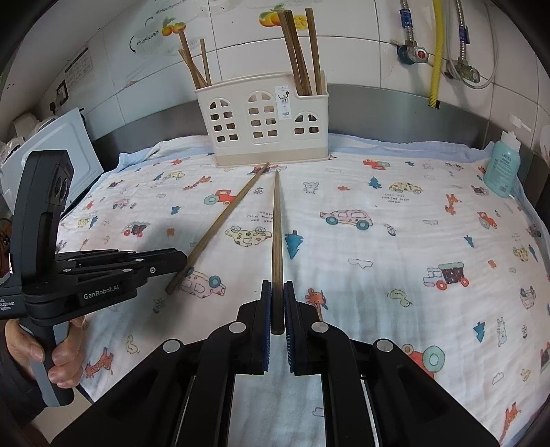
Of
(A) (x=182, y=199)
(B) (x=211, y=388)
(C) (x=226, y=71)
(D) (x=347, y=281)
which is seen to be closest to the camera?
(B) (x=211, y=388)

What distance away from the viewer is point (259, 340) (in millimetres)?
73

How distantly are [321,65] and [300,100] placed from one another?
168mm

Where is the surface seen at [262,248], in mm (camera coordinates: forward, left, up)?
(199, 11, -14)

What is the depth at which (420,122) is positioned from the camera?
1.052 ft

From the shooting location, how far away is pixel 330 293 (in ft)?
0.52

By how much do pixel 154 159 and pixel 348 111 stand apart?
0.46 meters

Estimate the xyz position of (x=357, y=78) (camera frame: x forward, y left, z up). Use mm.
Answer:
(313, -165, 310)

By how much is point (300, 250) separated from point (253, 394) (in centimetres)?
12.9

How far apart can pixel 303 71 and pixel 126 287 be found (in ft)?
0.95

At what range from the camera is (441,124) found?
306mm

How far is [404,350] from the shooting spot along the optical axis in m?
0.11

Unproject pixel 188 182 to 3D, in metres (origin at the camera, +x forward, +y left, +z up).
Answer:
(0.319, 0.139, 0.083)

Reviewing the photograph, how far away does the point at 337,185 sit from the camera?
262mm

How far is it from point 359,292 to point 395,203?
134mm

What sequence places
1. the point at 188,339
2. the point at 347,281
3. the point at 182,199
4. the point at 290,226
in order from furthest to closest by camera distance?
1. the point at 182,199
2. the point at 290,226
3. the point at 347,281
4. the point at 188,339

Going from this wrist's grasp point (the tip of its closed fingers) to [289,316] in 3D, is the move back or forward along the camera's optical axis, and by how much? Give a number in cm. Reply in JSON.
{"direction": "back", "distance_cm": 3.9}

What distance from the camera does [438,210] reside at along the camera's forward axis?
0.21 metres

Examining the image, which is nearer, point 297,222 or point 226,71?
point 297,222

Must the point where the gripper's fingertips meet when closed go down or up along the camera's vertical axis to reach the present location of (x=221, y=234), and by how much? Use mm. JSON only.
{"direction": "up", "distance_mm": 36}

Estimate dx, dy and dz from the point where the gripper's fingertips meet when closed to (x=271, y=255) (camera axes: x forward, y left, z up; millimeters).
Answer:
(63, 4, 17)

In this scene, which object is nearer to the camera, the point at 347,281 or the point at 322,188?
the point at 347,281

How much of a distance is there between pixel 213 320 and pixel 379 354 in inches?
5.08

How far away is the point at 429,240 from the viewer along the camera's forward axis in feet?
0.58

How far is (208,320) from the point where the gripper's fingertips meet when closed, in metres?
0.07

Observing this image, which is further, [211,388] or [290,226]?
[290,226]

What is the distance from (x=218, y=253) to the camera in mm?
202
